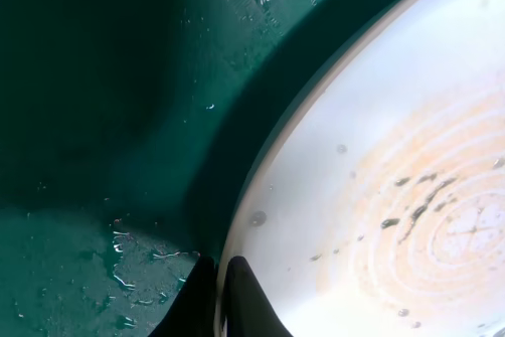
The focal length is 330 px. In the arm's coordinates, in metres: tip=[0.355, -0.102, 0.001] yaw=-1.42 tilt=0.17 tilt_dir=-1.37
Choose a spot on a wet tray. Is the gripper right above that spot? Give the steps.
Wet tray: pixel (18, 126)
Going straight down, the gripper lands at: (216, 263)
Error right in the picture ≈ -0.046 m
Error up in the picture ≈ 0.045 m
Picture right, in the arm's axes = (cos(yaw), sin(yaw)) = (cos(-1.42), sin(-1.42)) = (0.150, -0.989)
Picture up, in the arm's axes = (-sin(yaw), cos(yaw)) = (0.989, 0.150)
Move = error right × picture right + error up × picture up = -0.046 × (0.150, -0.989) + 0.045 × (0.989, 0.150) = (0.038, 0.052) m
Goal = tip + move = (0.355, -0.102) + (0.038, 0.052) = (0.393, -0.050) m
Distance to move = √(0.038² + 0.052²) = 0.064 m
Lined up (within 0.02 m)? 0.064 ≥ 0.02, so no
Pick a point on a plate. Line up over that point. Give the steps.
Plate: pixel (400, 176)
Going straight down, the gripper lands at: (216, 263)
Error right in the picture ≈ 0.054 m
Error up in the picture ≈ 0.026 m
Picture right, in the arm's axes = (cos(yaw), sin(yaw)) = (cos(-1.42), sin(-1.42)) = (0.150, -0.989)
Picture up, in the arm's axes = (-sin(yaw), cos(yaw)) = (0.989, 0.150)
Move = error right × picture right + error up × picture up = 0.054 × (0.150, -0.989) + 0.026 × (0.989, 0.150) = (0.034, -0.050) m
Goal = tip + move = (0.355, -0.102) + (0.034, -0.050) = (0.389, -0.152) m
Distance to move = √(0.034² + (-0.050)²) = 0.060 m
Lined up before moving (within 0.02 m)? 0.060 ≥ 0.02, so no
